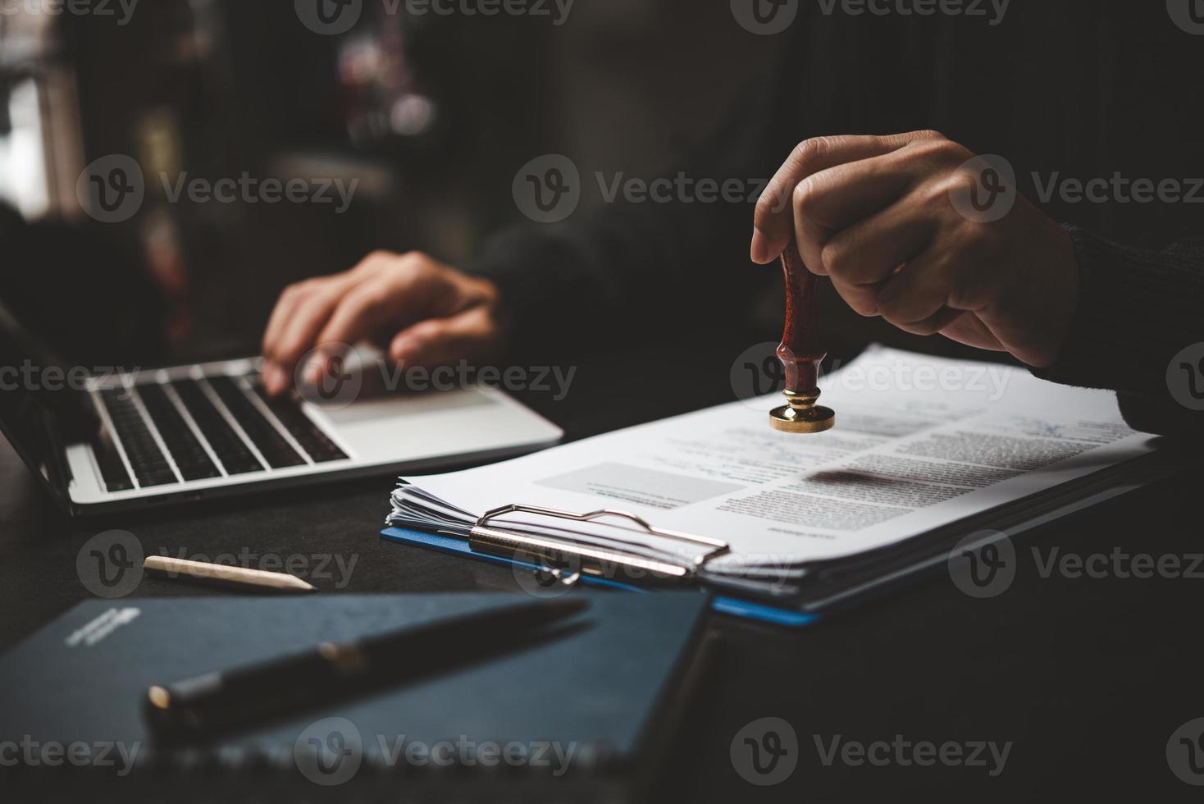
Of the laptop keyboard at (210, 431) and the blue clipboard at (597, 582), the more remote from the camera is the laptop keyboard.
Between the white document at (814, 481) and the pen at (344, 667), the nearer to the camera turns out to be the pen.
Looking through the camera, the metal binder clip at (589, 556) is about 56.6 cm away.
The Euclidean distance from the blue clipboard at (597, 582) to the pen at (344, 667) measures 13.7 cm.
